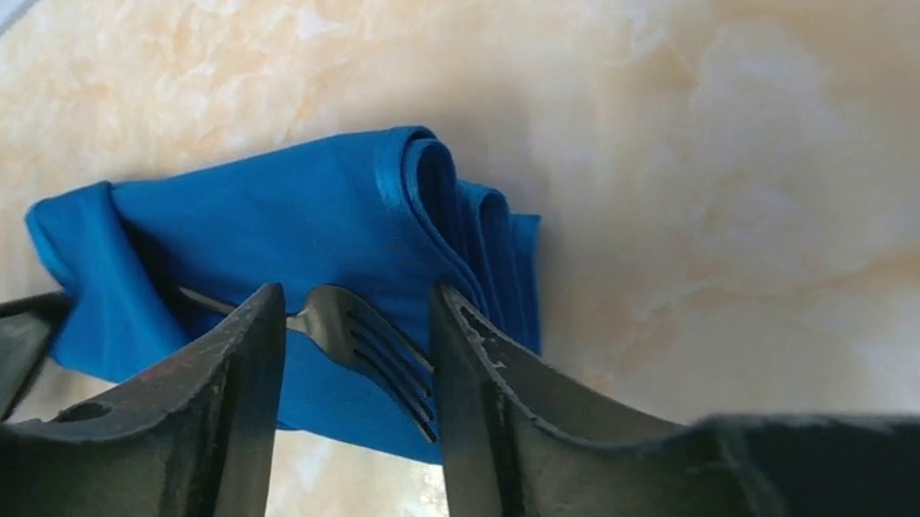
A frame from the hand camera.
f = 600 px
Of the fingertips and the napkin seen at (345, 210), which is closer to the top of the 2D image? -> the napkin seen at (345, 210)
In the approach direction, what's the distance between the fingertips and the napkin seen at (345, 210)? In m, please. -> 0.024 meters
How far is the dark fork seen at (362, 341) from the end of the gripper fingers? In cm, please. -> 2.0 centimeters
